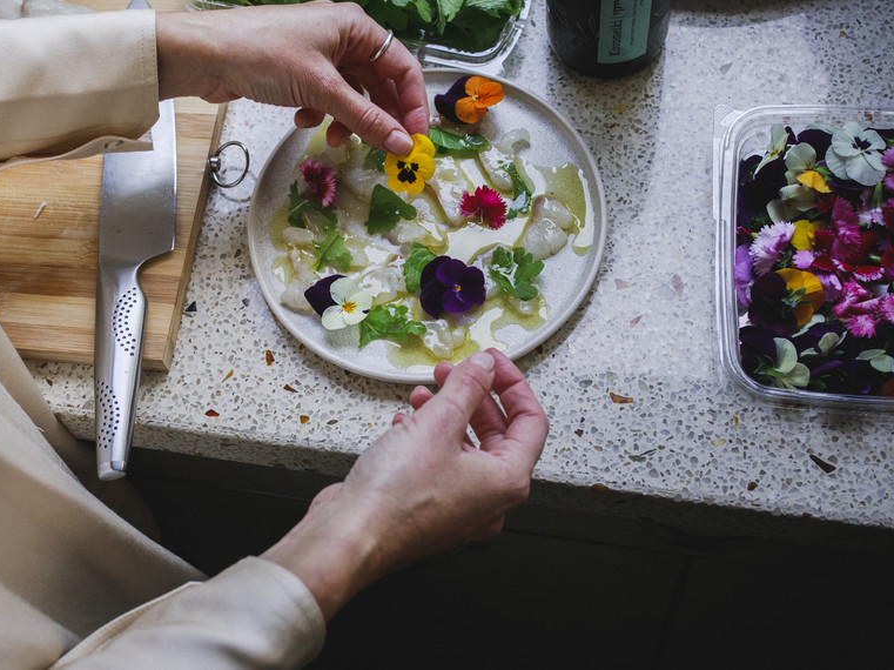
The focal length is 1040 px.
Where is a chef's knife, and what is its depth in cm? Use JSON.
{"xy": [120, 285], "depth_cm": 63.9}
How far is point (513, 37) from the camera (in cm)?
71.5
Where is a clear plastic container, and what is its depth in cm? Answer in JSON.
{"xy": [421, 44], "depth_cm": 72.2}
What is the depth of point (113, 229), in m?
0.662
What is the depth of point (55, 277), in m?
0.663
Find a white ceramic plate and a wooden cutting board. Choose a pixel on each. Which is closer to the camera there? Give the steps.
White ceramic plate: pixel (553, 279), depth ~ 62.5 cm
Wooden cutting board: pixel (48, 198), depth ~ 69.5 cm
Comparison: 62.5 < 69.5
Closer to the camera: white ceramic plate
